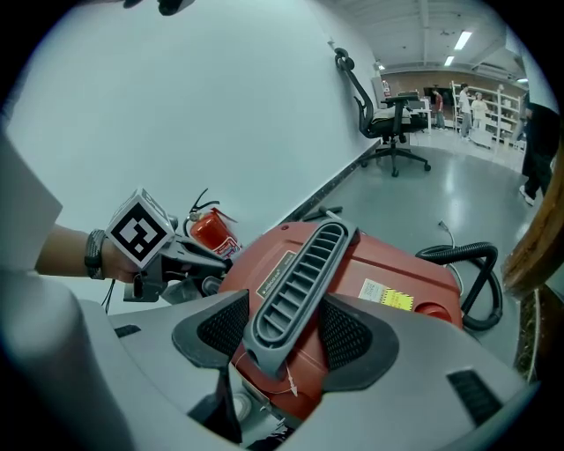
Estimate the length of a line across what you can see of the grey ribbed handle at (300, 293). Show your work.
Actual size: about 3.6 cm
Edge pixels: (277, 278), (318, 305)
Size in the image = sqrt((318 - 277)^2 + (305 - 278)^2) = 49 px
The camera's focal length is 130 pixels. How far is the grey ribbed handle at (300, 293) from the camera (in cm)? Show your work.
Depth = focal length * actual size / size in the image = 130 * 3.6 / 49 = 9.6 cm
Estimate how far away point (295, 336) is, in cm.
7.2
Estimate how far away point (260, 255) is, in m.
0.162
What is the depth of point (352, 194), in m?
0.926
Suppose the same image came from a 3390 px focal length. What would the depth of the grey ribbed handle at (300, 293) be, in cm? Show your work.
Depth = focal length * actual size / size in the image = 3390 * 3.6 / 49 = 249.1 cm
